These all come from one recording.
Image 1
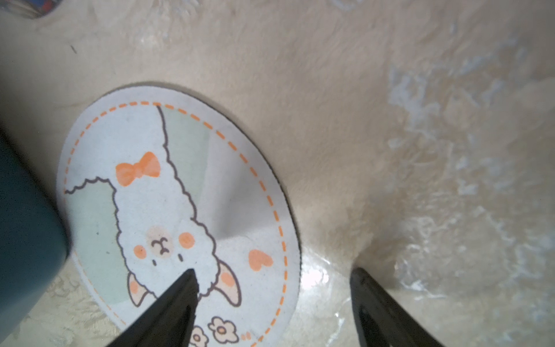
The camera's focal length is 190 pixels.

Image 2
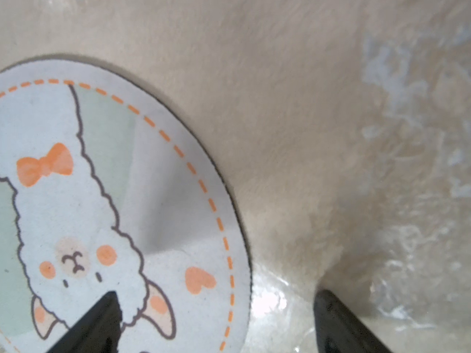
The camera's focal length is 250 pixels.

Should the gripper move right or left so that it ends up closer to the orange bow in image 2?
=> left
